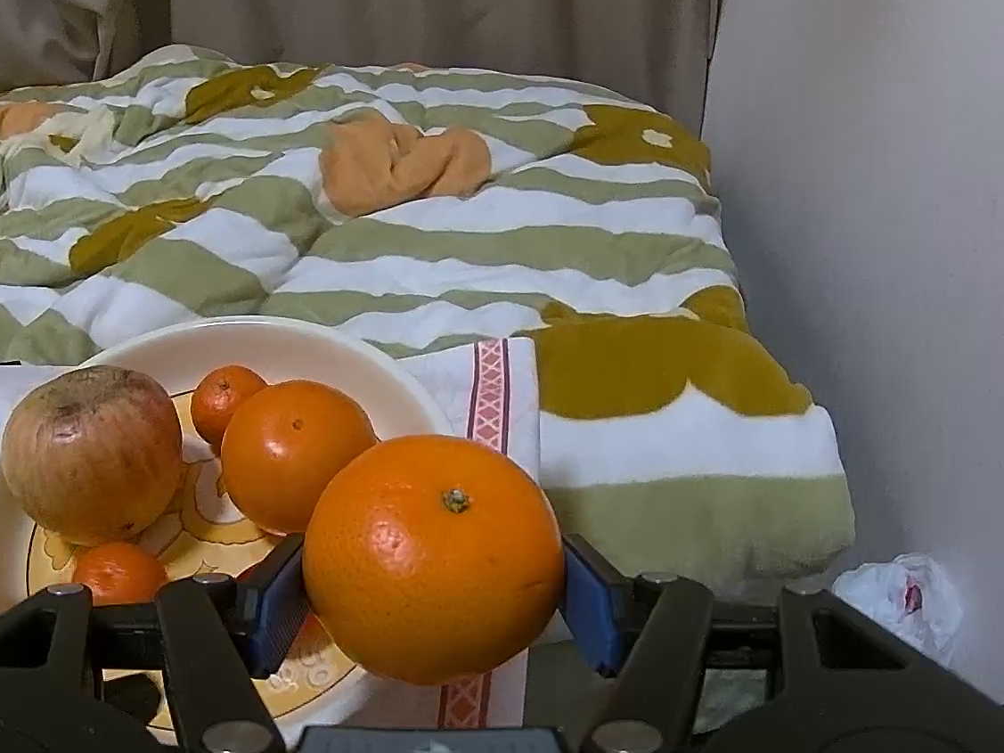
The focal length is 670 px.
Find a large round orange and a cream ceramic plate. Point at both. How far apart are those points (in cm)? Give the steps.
Large round orange: at (432, 554), depth ≈ 11.5 cm
Cream ceramic plate: at (12, 558), depth ≈ 22.4 cm
Difference in the image plane ≈ 17.3 cm
Depth difference = 22.4 − 11.5 = 10.9 cm
Distance = √(difference in the image plane² + depth difference²) = √(17.3² + 10.9²) = 20.4 cm
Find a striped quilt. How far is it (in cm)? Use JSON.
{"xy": [408, 208], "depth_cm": 77.5}
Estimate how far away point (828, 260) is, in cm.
71.5
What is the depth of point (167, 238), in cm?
64.5
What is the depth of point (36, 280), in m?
0.683
